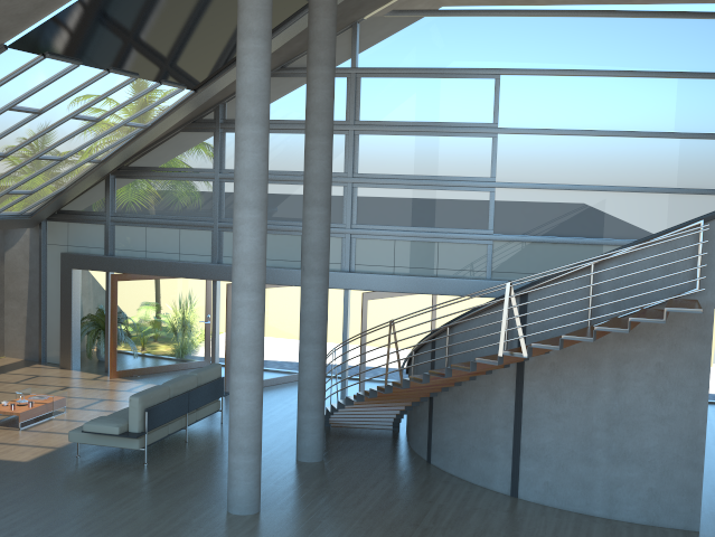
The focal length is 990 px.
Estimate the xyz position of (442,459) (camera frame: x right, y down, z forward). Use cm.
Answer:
(114, 256, 1325)

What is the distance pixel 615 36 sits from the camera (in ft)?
52.9

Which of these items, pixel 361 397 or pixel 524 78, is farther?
pixel 524 78

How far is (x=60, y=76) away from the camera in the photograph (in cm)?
1315

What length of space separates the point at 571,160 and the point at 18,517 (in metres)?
10.1

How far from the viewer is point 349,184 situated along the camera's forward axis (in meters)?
17.1

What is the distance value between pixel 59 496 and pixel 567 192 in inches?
366

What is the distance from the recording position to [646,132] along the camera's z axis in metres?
16.1

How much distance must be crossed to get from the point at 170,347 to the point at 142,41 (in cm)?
772

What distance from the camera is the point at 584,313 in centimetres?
1147

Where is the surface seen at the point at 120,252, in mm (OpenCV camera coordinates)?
(-4523, -308, 18997)

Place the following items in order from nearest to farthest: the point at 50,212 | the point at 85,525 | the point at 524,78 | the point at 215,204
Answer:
1. the point at 85,525
2. the point at 524,78
3. the point at 215,204
4. the point at 50,212

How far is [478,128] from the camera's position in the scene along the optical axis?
16512 mm

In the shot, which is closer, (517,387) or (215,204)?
(517,387)

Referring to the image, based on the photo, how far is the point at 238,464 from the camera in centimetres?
1117

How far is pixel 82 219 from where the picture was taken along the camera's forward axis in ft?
63.4

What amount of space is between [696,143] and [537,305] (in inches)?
233

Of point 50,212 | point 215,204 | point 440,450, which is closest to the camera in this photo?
point 440,450

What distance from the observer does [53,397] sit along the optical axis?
15450 mm

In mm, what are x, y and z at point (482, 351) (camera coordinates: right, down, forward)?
(1582, 1052, 12489)

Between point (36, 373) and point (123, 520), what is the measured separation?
8.85 metres

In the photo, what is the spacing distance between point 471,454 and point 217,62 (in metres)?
7.26

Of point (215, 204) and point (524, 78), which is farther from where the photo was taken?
point (215, 204)
